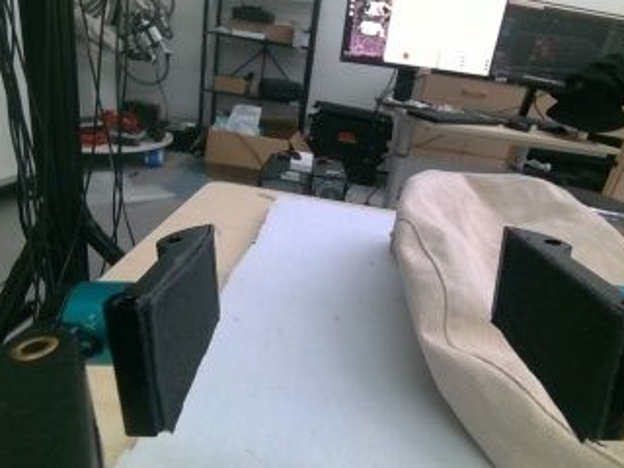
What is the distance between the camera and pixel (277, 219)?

~15.9 in

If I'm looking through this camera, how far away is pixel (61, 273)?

~43.2 in

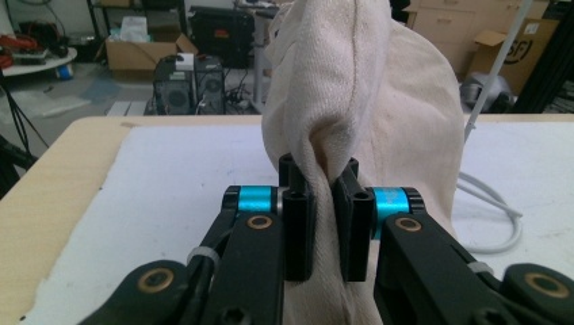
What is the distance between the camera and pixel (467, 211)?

~12.0 in

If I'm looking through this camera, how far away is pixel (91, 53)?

~99.3 in

